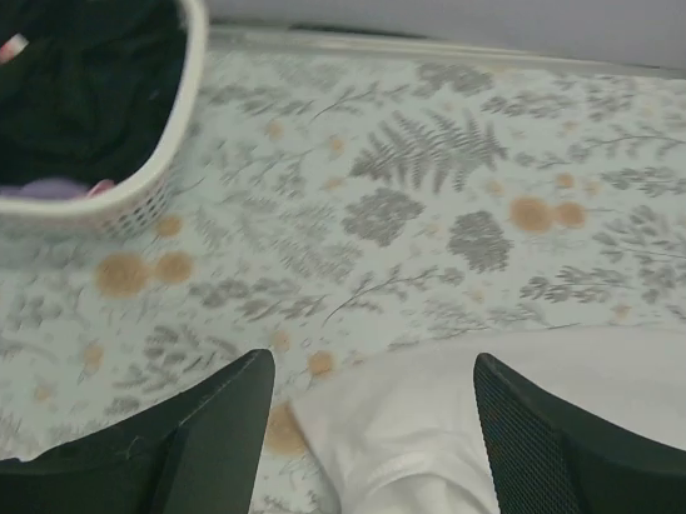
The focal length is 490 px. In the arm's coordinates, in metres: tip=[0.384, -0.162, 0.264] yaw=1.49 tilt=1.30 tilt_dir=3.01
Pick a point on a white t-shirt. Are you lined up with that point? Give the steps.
White t-shirt: at (391, 428)
Going straight down, the gripper lands at: (321, 456)
Offset right in the image ≈ 0.051 m
Offset up in the image ≈ 0.021 m
Image right, in the arm's axes = (cos(yaw), sin(yaw)) = (cos(1.49), sin(1.49)) = (0.081, 0.997)
Image up, in the arm's axes = (-sin(yaw), cos(yaw)) = (-0.997, 0.081)
Move = offset right · image right + offset up · image up = 0.051 · (0.081, 0.997) + 0.021 · (-0.997, 0.081) = (-0.017, 0.053) m
Goal = tip + move = (0.384, -0.162) + (-0.017, 0.053) = (0.367, -0.109) m
Length of the move = √((-0.017)² + 0.053²) = 0.056 m
Lined up (within 0.02 m)? 0.056 ≥ 0.02, so no
